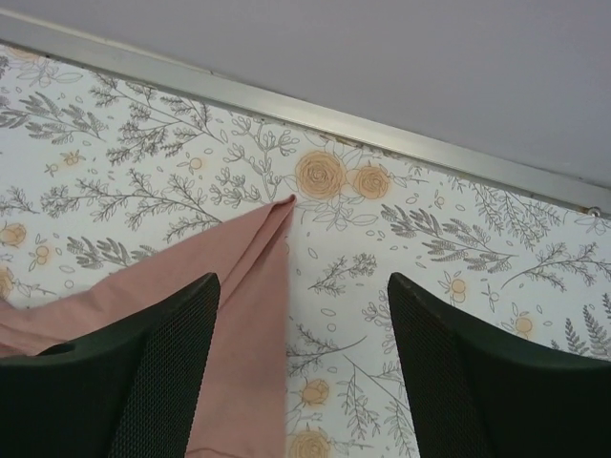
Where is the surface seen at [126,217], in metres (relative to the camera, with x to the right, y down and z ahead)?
(-0.136, -0.012, 0.282)

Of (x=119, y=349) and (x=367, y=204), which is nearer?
(x=119, y=349)

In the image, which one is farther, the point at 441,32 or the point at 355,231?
the point at 355,231

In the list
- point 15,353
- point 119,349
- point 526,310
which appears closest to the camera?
point 119,349

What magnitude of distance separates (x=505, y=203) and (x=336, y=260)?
0.143 meters

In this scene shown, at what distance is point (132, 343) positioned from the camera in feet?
0.260

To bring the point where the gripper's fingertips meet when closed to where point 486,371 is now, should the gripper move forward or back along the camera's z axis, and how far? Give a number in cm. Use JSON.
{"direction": "back", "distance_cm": 8.1}

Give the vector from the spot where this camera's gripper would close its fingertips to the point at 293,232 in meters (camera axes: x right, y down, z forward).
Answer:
(-0.008, -0.020, 0.137)

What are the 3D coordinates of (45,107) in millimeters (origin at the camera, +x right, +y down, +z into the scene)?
(-205, -99, 291)

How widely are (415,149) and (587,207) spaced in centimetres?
14.9

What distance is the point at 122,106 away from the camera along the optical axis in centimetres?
29.4

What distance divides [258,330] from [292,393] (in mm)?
52

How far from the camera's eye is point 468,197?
0.971ft

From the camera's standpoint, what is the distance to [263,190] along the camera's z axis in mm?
290

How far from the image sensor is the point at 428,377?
102 mm

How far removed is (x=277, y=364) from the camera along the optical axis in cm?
26.8

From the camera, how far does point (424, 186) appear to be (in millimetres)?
296

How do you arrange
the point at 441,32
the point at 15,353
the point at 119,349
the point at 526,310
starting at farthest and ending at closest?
the point at 526,310
the point at 15,353
the point at 441,32
the point at 119,349

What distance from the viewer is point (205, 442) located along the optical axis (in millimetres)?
261

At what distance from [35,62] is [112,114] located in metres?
0.076

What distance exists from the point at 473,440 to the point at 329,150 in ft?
0.811

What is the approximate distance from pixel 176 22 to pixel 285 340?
23.2 centimetres

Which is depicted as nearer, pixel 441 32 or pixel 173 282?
pixel 441 32

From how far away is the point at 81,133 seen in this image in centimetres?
29.0

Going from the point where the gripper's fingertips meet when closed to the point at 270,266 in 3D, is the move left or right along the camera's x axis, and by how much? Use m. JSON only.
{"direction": "left", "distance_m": 0.025}

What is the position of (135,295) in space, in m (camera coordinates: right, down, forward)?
(-0.122, 0.044, 0.266)

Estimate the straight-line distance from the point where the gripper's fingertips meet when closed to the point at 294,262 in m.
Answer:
0.134
